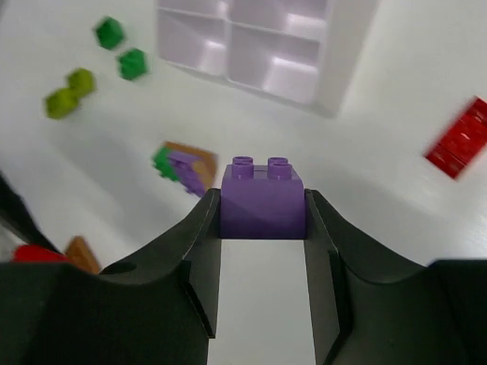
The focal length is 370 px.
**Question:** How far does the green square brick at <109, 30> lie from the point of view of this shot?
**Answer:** Roughly 50.2 centimetres.

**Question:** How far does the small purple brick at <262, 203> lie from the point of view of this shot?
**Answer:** Roughly 13.3 centimetres.

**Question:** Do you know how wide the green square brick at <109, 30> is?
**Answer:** That'd be about 3.9 centimetres.

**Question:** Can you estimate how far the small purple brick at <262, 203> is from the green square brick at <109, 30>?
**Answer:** They're about 46.5 centimetres apart.

